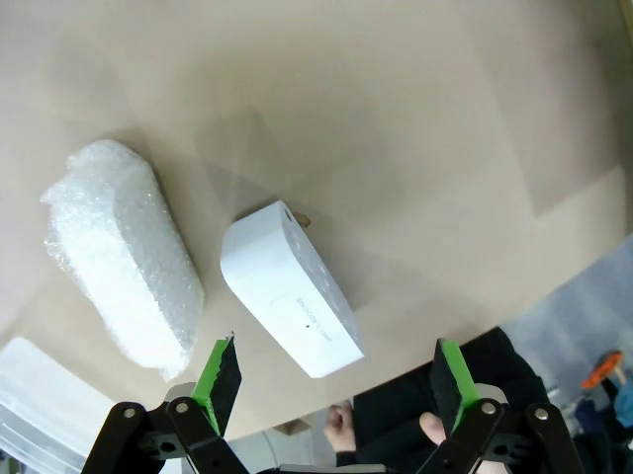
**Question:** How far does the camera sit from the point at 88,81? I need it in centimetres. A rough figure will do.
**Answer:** About 20 cm.

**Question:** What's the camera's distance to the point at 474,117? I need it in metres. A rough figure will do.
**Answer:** Maybe 0.24 m.

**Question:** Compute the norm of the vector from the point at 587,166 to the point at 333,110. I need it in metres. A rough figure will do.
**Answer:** Best guess: 0.26 m.

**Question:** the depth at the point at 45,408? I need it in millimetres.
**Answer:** Roughly 281 mm.

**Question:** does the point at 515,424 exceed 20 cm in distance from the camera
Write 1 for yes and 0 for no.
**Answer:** 0

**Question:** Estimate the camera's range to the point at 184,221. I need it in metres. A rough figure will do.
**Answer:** It's about 0.27 m away.

